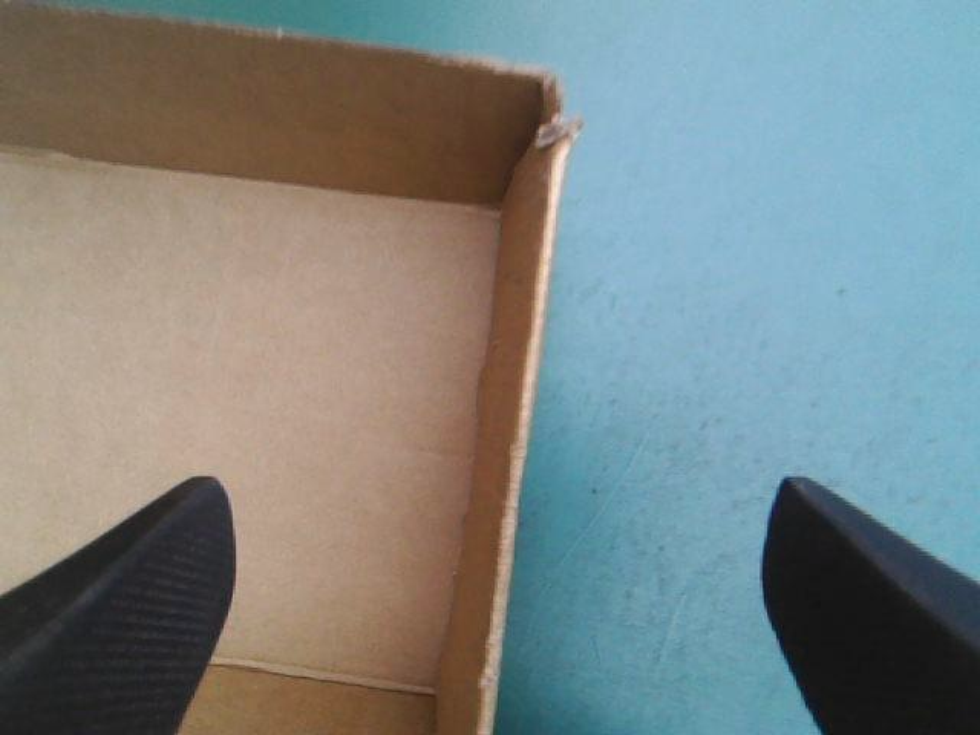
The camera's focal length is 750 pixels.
Query: move needed by the fingertips to reach the box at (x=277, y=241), gripper frame
Report lengths in cm. Digits only. Count right and down and forward as positive.
Result: -8.0, -0.5, 17.2
